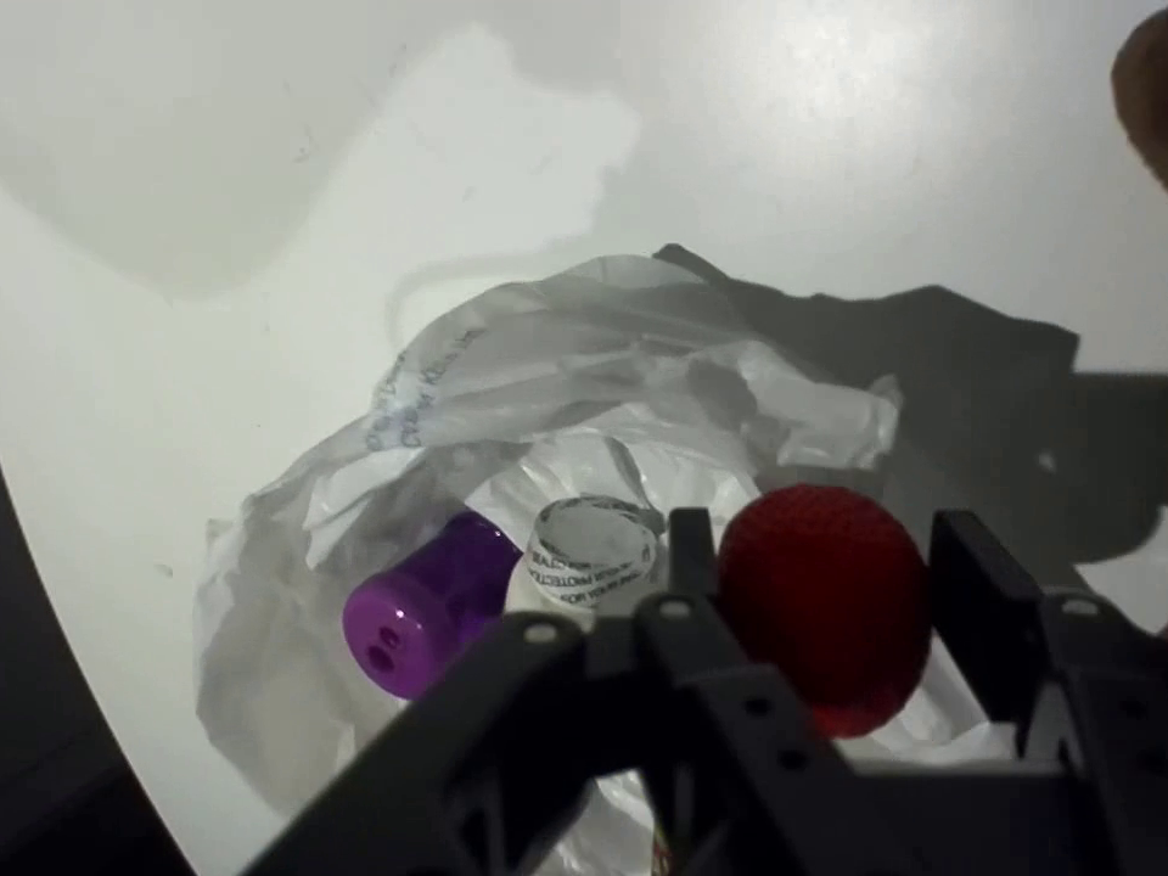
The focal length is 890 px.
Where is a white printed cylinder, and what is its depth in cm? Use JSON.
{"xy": [594, 555], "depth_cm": 26.7}
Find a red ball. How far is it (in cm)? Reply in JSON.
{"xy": [831, 634], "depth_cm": 15.0}
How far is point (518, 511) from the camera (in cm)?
30.7
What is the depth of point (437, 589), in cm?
29.5
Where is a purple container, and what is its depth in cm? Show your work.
Position in the image: (434, 601)
Edge pixels: (362, 668), (498, 530)
Apparent span = sqrt((498 - 362)^2 + (668 - 530)^2) = 194 px
Actual span ≈ 6.4 cm
Distance = focal length * actual span / apparent span = 890 * 6.4 / 194 = 29.4 cm
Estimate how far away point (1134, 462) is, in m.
0.216
